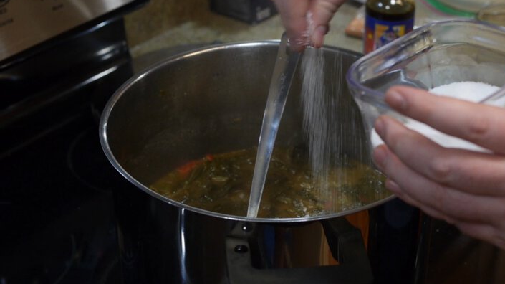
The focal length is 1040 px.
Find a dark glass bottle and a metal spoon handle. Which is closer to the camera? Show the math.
Dark glass bottle: at (389, 5), depth ≈ 111.2 cm
Metal spoon handle: at (272, 119), depth ≈ 88.1 cm
Compare the depths: 88.1 < 111.2
Closer: metal spoon handle
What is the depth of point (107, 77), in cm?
103.2
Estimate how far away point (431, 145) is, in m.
0.68
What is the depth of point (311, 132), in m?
1.03
